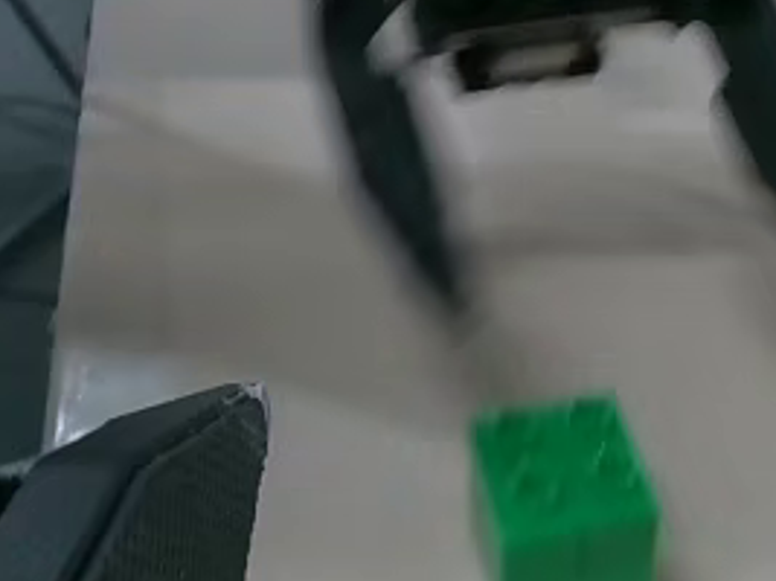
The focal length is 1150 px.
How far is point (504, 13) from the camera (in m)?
0.264
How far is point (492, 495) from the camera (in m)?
0.208
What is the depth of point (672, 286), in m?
0.298
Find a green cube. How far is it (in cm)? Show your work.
Pixel: (565, 521)
Edges: (487, 531), (655, 498)
Apparent size = √((655 − 487)² + (531 − 498)²) = 171 px
Physical size ≈ 3.1 cm
Distance from the camera = focal length × physical size ÷ apparent size = 1150 × 3.1 ÷ 171 = 20.8 cm
